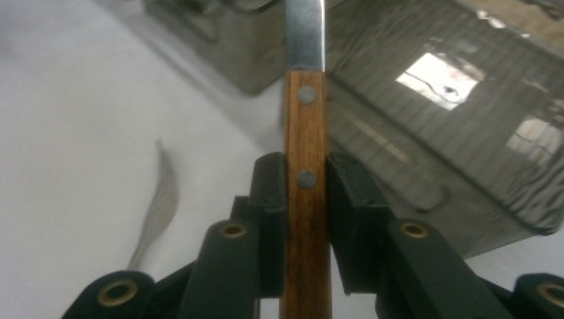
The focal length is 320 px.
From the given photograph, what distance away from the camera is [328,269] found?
84 mm

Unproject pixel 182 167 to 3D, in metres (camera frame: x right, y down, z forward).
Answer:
(-0.068, 0.006, 0.218)

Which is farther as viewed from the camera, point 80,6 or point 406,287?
point 80,6

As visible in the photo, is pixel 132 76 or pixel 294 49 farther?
pixel 132 76

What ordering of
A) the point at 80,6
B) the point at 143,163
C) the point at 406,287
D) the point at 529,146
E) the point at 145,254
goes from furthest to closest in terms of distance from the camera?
the point at 80,6 → the point at 529,146 → the point at 143,163 → the point at 145,254 → the point at 406,287

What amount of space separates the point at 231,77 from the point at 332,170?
18.5 centimetres

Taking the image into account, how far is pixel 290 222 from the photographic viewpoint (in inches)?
3.39

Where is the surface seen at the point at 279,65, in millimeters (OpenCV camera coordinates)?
(-2, -73, 248)

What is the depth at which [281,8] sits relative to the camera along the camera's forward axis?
202mm

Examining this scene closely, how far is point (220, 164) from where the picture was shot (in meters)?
0.222

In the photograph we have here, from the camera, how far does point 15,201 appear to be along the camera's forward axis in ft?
0.646

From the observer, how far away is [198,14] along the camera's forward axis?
0.224m

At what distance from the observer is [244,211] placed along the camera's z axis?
0.079 metres

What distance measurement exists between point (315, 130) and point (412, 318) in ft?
0.167

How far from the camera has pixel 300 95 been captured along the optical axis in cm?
9.5

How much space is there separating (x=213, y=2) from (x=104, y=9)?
15.9 centimetres

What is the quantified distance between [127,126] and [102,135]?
0.70 inches

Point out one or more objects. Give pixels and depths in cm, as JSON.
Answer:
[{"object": "knife", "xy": [304, 127], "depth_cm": 9.1}]
